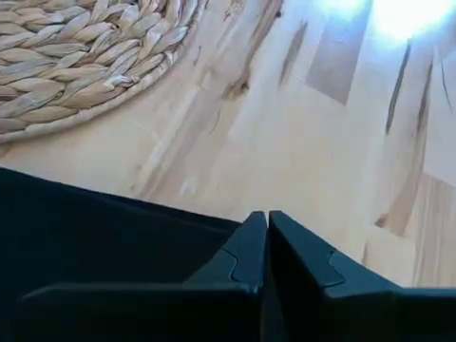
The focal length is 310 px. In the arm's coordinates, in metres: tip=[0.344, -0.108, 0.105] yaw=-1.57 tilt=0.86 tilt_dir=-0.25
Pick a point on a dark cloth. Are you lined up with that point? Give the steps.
Dark cloth: at (24, 233)
Spot straight below the gripper: (204, 273)
Error right in the image ~ -0.103 m
Error up in the image ~ 0.014 m
Image right, in the arm's axes = (cos(yaw), sin(yaw)) = (cos(-1.57), sin(-1.57)) = (0.001, -1.000)
Image up, in the arm's axes = (-sin(yaw), cos(yaw)) = (1.000, 0.001)
Move = error right * image right + error up * image up = -0.103 * (0.001, -1.000) + 0.014 * (1.000, 0.001) = (0.014, 0.103) m
New position = tip + move = (0.344, -0.108) + (0.014, 0.103) = (0.358, -0.005) m
Length of the move = sqrt(0.014**2 + 0.103**2) = 0.104 m
Lined up (within 0.02 m)? 0.104 >= 0.02, so no
